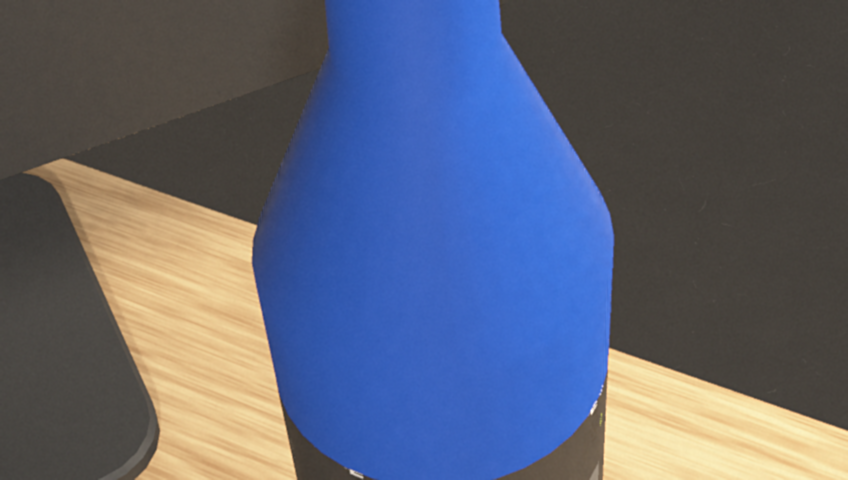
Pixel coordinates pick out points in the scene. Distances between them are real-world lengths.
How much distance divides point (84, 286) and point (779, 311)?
1155 millimetres

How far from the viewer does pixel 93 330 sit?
1.746 ft

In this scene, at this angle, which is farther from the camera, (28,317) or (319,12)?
(28,317)

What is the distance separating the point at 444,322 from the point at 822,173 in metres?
1.523

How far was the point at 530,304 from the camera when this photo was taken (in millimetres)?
282

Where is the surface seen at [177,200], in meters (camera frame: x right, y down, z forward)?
(-0.099, -0.016, 0.591)

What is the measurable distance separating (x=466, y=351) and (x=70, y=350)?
0.281 m

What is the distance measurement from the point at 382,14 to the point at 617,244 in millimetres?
1436

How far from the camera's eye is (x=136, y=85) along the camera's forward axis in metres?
0.489

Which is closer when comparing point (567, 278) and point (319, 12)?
point (567, 278)

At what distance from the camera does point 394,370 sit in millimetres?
282

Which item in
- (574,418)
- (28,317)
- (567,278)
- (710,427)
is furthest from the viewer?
(28,317)

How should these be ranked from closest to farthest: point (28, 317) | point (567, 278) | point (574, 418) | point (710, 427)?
point (567, 278) < point (574, 418) < point (710, 427) < point (28, 317)

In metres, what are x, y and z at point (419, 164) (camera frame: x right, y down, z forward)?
(-0.001, -0.014, 0.265)

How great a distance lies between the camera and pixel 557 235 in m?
0.283

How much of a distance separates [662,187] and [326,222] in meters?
1.480

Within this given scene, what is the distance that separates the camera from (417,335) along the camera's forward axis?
27.9cm

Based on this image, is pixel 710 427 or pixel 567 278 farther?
pixel 710 427

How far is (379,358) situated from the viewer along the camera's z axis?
28.2cm

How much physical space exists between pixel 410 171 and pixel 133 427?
0.265 metres

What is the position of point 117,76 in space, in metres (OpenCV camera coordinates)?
(-0.101, -0.054, 0.484)

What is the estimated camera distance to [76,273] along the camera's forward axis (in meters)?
0.553

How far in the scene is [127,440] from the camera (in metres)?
0.497
